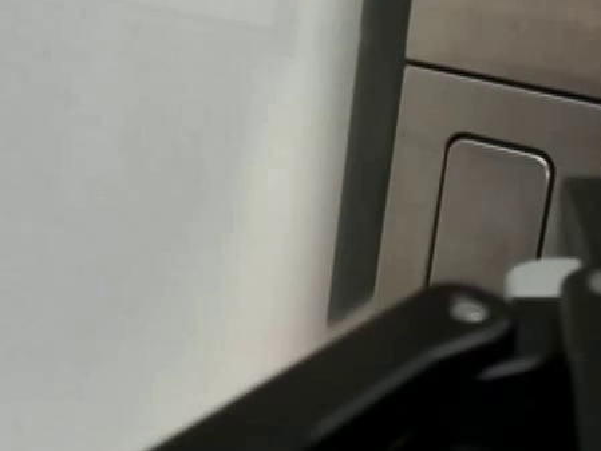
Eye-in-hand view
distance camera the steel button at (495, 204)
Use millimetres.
Around 270 millimetres
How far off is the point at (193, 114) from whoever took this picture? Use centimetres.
Around 21.9 centimetres
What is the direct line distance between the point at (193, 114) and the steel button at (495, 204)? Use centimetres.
Around 9.5 centimetres
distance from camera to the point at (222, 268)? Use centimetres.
Around 24.9 centimetres
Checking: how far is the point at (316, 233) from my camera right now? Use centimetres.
Around 29.3 centimetres
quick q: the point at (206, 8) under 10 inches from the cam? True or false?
True
